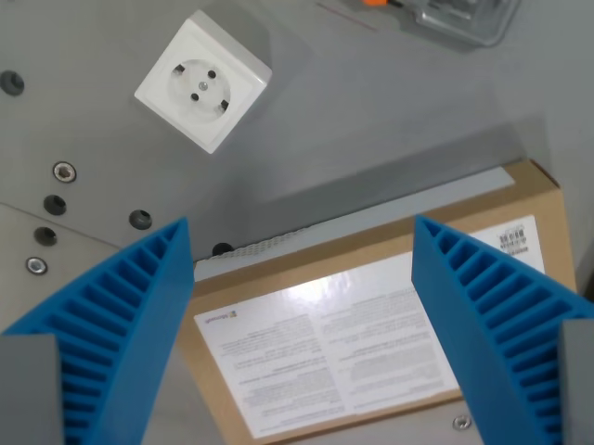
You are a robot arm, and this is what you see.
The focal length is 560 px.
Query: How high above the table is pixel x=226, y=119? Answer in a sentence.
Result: Its height is 4.9 cm.
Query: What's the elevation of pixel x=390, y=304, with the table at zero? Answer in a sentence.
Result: Its height is 6.2 cm.
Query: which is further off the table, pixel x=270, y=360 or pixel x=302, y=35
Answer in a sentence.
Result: It's pixel x=270, y=360.
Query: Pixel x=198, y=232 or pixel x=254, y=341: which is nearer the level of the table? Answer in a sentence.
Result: Pixel x=198, y=232 is lower.
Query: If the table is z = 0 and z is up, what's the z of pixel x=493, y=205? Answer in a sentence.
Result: Its height is 5.4 cm.
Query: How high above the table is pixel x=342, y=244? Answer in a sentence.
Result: It's 4.6 cm up.
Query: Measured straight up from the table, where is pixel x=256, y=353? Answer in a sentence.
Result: It's 6.2 cm up.
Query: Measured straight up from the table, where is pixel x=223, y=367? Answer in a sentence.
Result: It's 6.2 cm up.
